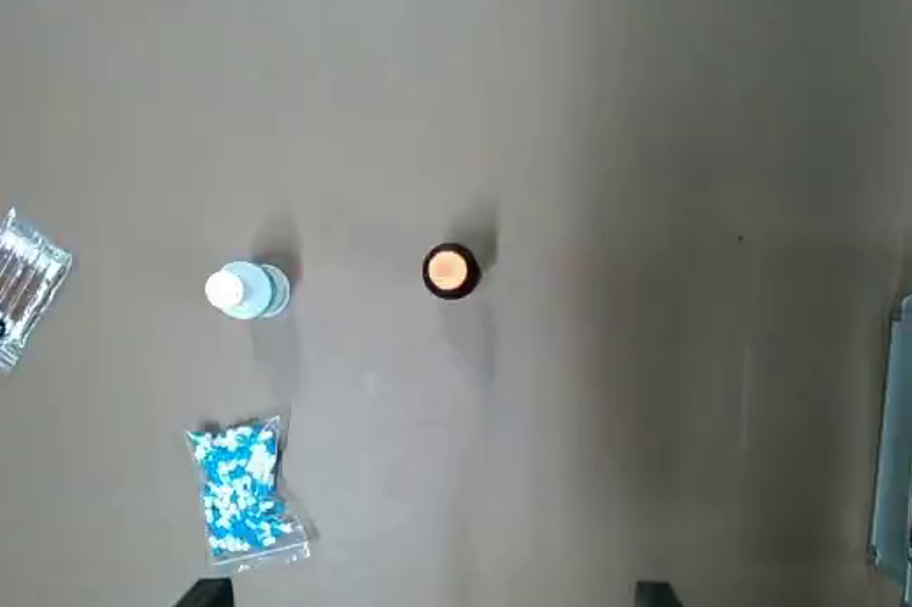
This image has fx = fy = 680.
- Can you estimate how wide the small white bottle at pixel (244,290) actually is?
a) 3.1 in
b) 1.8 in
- b
